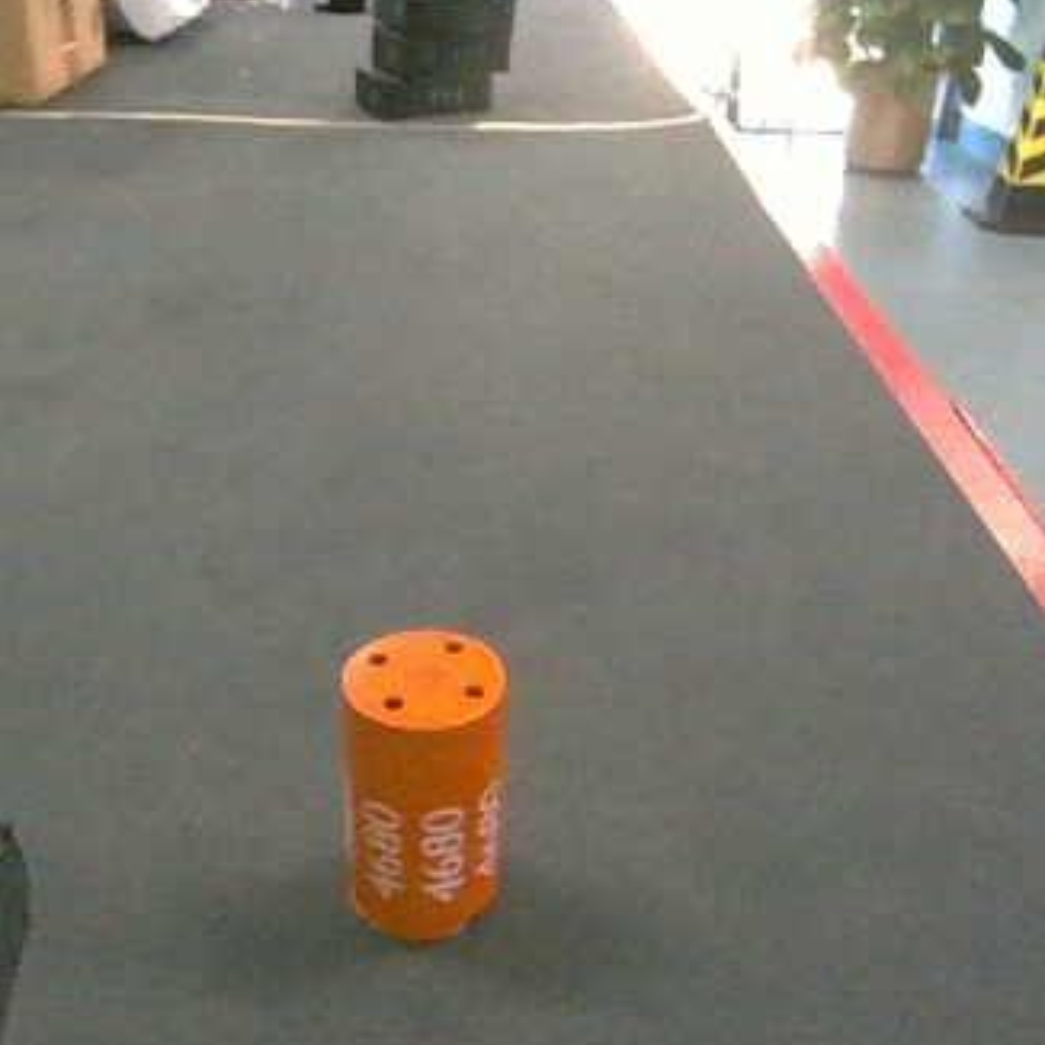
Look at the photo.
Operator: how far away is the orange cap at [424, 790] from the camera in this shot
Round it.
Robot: about 34 centimetres
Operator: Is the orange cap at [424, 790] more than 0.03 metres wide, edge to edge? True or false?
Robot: true
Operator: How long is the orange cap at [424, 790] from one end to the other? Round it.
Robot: about 9 centimetres
